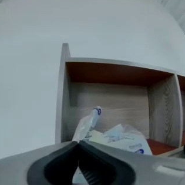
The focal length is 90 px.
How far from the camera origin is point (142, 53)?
396 millimetres

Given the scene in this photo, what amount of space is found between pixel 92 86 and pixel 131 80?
0.131 m

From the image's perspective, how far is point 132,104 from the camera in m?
0.317

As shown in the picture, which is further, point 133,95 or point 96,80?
point 133,95

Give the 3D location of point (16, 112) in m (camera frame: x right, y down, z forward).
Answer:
(-0.289, 0.074, 0.262)

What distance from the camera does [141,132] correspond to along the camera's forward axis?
29.7 centimetres

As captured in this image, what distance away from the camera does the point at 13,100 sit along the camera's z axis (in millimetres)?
270

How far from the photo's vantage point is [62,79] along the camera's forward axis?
0.168 metres

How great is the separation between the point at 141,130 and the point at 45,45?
527 mm

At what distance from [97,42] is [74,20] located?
0.650 ft

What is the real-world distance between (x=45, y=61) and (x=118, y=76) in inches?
11.18

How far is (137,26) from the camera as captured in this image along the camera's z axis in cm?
44.7

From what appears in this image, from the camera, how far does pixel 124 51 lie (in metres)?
0.382

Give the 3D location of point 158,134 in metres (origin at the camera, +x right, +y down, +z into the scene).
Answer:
(0.229, 0.135, 0.255)

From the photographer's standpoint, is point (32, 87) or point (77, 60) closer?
point (77, 60)

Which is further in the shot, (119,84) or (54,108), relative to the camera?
(119,84)

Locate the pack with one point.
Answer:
[119, 137]

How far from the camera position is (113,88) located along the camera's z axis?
32.2 cm
